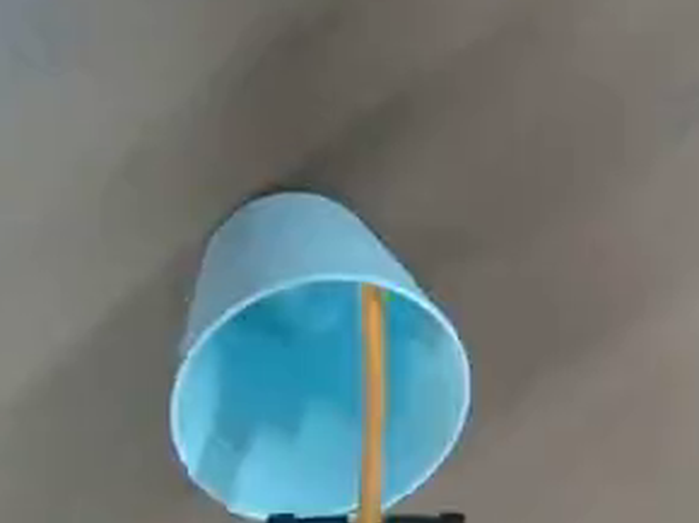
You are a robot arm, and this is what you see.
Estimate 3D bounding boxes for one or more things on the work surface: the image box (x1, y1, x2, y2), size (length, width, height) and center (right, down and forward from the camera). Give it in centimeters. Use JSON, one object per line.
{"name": "light blue cup", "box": [171, 193, 470, 518], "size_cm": [7.4, 7.4, 7.6], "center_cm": [-1.2, 2.0, 27.7]}

